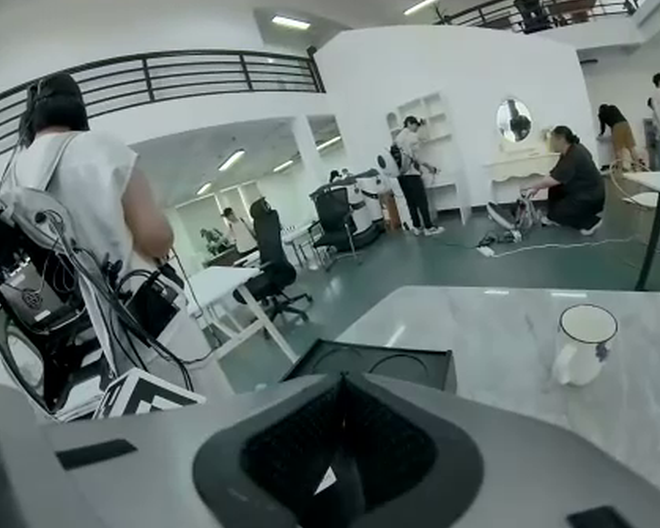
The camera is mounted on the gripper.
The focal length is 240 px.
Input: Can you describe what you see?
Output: A bright indoor space with several people working among desks, office chairs and equipment, with a white cup on a marble-patterned table nearby.
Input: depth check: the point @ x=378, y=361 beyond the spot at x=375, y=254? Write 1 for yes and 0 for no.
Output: 0
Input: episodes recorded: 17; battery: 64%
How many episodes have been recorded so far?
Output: 17 episodes have been recorded.
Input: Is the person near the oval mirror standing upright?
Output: No, that person is crouching down.
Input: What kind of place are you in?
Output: A large indoor workspace
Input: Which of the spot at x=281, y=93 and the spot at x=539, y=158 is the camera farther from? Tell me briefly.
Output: Looks like the spot at x=281, y=93.
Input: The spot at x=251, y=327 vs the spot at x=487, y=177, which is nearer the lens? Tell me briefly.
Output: The spot at x=251, y=327.
